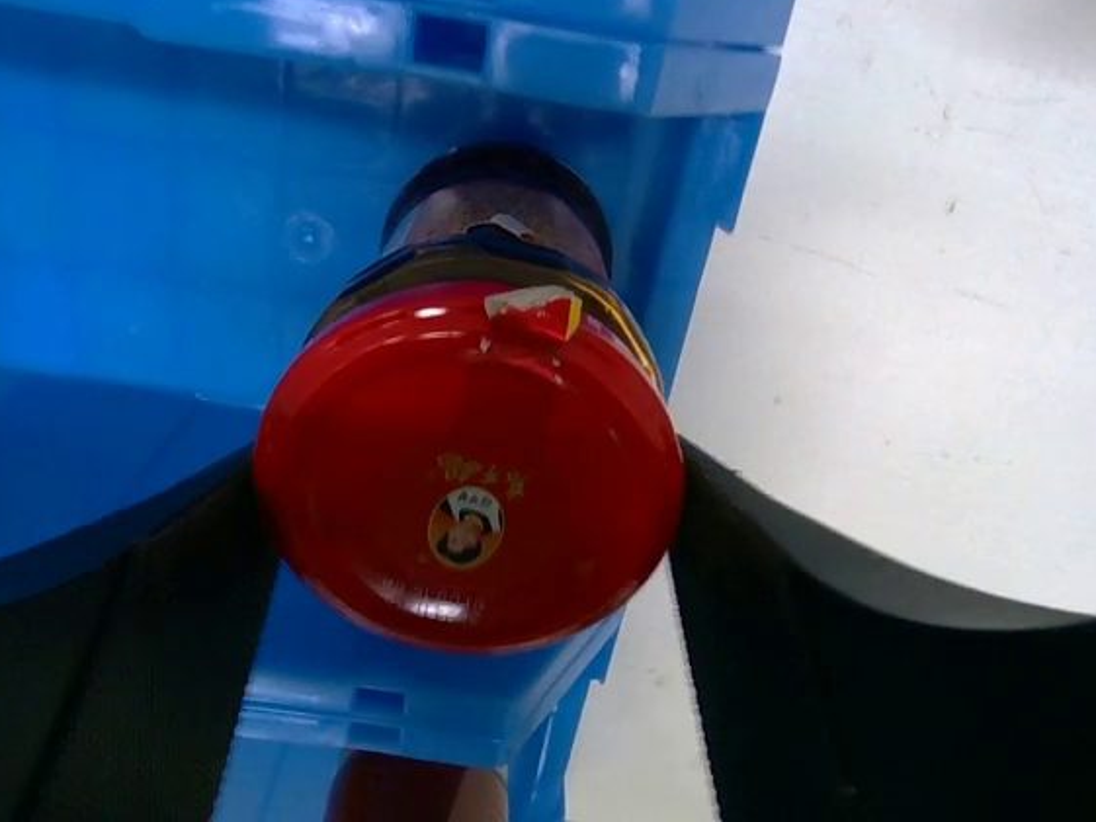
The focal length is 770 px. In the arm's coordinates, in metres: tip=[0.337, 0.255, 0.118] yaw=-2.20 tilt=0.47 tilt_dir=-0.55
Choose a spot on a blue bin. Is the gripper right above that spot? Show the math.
Blue bin: at (149, 143)
Where the gripper would land: (476, 449)
Error right in the picture ≈ -0.107 m
Error up in the picture ≈ 0.043 m
Picture right, in the arm's axes = (cos(yaw), sin(yaw)) = (cos(-2.20), sin(-2.20)) = (-0.589, -0.808)
Picture up, in the arm's axes = (-sin(yaw), cos(yaw)) = (0.808, -0.589)
Move = error right × picture right + error up × picture up = -0.107 × (-0.589, -0.808) + 0.043 × (0.808, -0.589) = (0.098, 0.061) m
New position = tip + move = (0.337, 0.255) + (0.098, 0.061) = (0.435, 0.316) m
Length of the move = √(0.098² + 0.061²) = 0.115 m
Lined up (within 0.02 m)? 0.115 ≥ 0.02, so no
